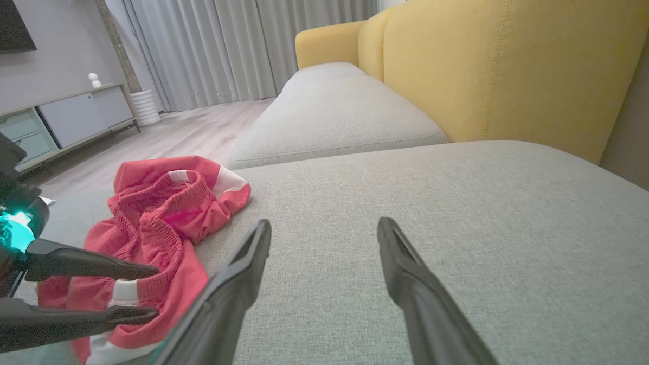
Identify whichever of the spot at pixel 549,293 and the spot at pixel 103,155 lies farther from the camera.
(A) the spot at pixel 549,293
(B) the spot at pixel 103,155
B
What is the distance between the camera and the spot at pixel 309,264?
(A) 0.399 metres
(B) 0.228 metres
B
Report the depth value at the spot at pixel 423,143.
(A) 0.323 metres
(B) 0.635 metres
B
